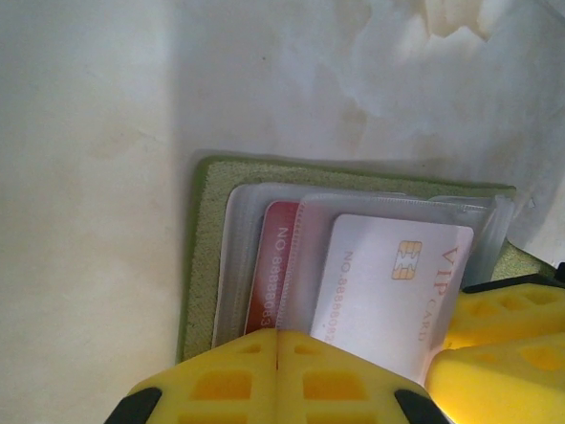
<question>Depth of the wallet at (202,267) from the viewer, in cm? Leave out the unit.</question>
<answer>8.3</answer>
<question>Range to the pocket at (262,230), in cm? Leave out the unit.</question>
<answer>8.5</answer>
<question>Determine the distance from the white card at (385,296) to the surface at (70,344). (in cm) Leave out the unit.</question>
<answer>7.9</answer>
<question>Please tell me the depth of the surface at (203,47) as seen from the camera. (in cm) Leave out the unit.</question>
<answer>7.1</answer>
